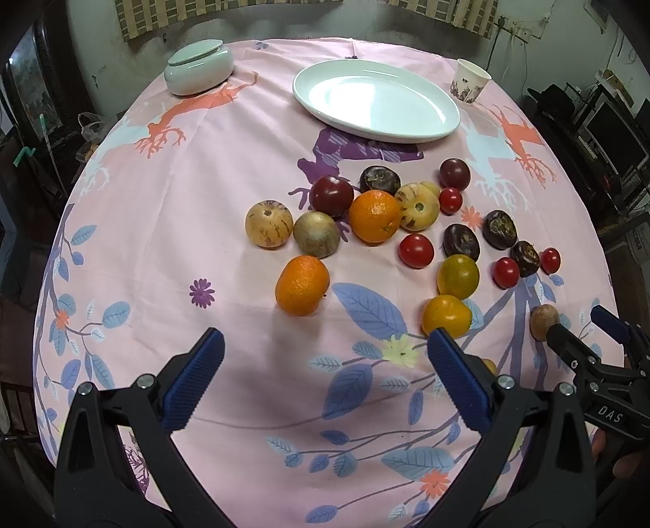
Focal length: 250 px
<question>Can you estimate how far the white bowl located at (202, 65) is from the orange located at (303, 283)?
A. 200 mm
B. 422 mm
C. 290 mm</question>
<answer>B. 422 mm</answer>
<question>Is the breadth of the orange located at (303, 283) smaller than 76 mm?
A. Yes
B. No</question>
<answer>A. Yes</answer>
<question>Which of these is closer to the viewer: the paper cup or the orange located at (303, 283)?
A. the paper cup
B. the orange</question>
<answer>B. the orange</answer>
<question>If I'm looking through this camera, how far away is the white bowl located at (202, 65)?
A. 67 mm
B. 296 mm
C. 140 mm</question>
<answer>B. 296 mm</answer>
